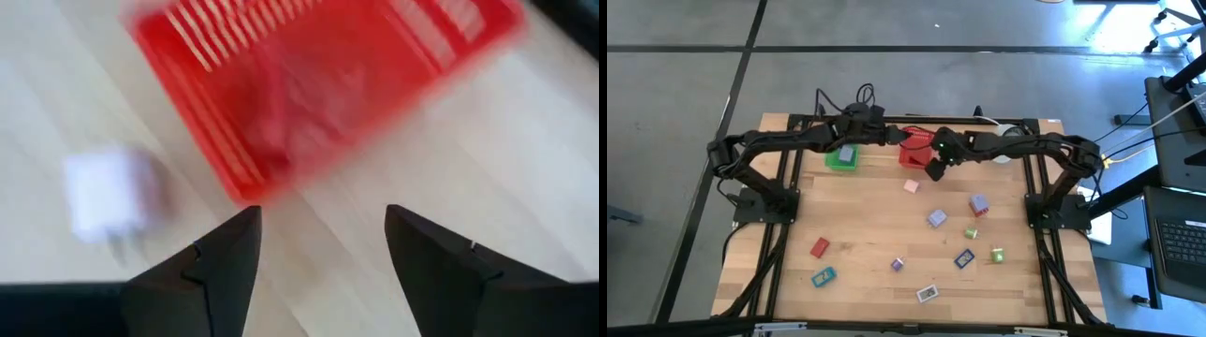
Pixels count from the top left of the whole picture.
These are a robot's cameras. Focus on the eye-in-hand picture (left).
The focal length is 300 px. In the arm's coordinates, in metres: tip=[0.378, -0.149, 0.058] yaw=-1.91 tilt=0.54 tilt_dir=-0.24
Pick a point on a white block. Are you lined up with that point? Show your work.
White block: pixel (106, 195)
Going straight down, the gripper lands at: (323, 218)
Error right in the picture ≈ -0.114 m
Error up in the picture ≈ 0.012 m
Picture right, in the arm's axes = (cos(yaw), sin(yaw)) = (cos(-1.91), sin(-1.91)) = (-0.333, -0.943)
Picture up, in the arm's axes = (-sin(yaw), cos(yaw)) = (0.943, -0.333)
Move = error right × picture right + error up × picture up = -0.114 × (-0.333, -0.943) + 0.012 × (0.943, -0.333) = (0.049, 0.104) m
New position = tip + move = (0.378, -0.149) + (0.049, 0.104) = (0.427, -0.045) m
Length of the move = √(0.049² + 0.104²) = 0.115 m
Lined up (within 0.02 m)? 0.115 ≥ 0.02, so no
